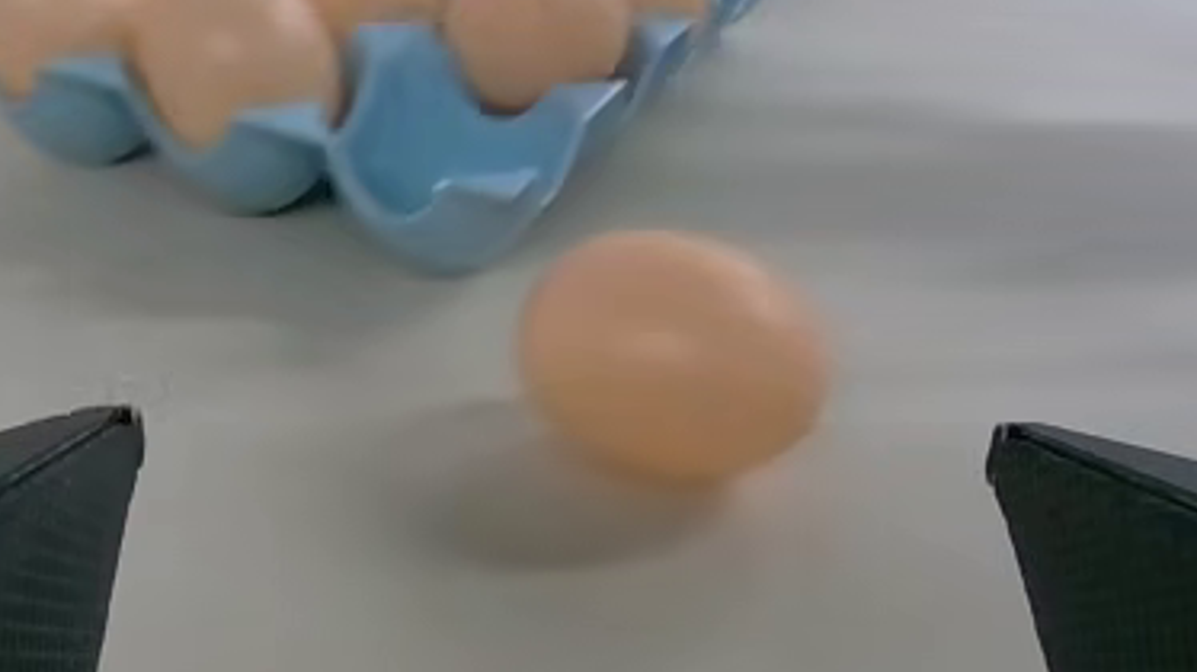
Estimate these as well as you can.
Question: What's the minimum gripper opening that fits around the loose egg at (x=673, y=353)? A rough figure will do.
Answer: Around 5cm.

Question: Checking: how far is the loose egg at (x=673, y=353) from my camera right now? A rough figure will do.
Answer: Around 19cm.

